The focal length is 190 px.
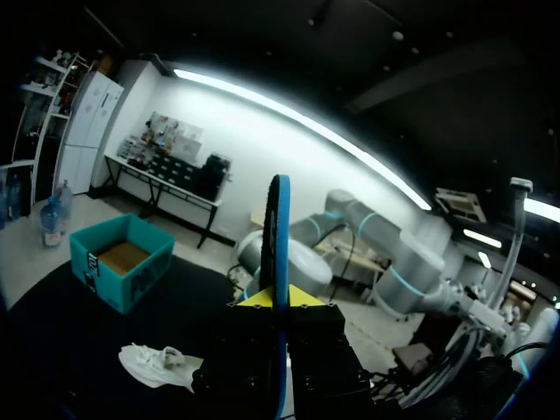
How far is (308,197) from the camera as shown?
10.820ft

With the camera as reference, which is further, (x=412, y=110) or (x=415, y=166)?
(x=415, y=166)

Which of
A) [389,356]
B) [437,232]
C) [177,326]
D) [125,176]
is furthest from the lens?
[437,232]

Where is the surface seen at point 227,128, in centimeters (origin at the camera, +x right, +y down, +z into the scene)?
(-89.2, -138.4, 289.8)

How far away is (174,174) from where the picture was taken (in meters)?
2.49

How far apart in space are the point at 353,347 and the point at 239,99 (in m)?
4.15

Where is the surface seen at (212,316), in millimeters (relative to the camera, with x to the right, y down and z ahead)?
(-257, 399, 595)

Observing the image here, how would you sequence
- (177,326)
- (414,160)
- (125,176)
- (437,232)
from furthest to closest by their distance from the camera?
(437,232), (414,160), (125,176), (177,326)

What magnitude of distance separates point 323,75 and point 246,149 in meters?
1.78

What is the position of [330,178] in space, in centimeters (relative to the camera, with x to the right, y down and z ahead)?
(92.6, -58.1, 332.7)

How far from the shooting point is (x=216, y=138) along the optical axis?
2.89m

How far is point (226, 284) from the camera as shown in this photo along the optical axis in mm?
858

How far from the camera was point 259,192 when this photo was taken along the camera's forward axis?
3141 mm

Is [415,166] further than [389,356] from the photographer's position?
Yes

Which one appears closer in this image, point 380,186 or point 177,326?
point 177,326

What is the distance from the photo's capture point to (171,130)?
8.915 ft

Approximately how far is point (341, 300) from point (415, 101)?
11.407ft

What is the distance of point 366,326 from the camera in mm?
2322

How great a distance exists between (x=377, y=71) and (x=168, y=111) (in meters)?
3.43

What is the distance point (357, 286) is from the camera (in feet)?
12.72

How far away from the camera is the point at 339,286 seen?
3.57 metres

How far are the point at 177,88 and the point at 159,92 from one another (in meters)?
0.39

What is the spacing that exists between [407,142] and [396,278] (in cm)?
370.7
